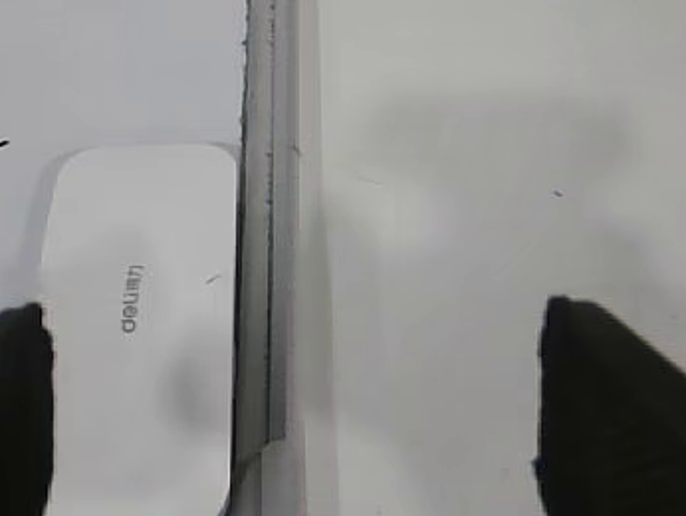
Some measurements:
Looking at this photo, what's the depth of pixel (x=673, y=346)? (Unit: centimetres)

Maybe 34.0 cm.

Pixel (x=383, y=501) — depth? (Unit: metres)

About 0.311 m.

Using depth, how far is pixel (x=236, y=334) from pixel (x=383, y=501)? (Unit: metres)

Straight line: 0.069 m.

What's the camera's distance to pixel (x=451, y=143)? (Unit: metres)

Somewhere near 0.382 m.

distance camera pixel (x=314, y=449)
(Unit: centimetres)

The depth is 31.9 cm.

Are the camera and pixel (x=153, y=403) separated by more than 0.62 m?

No.

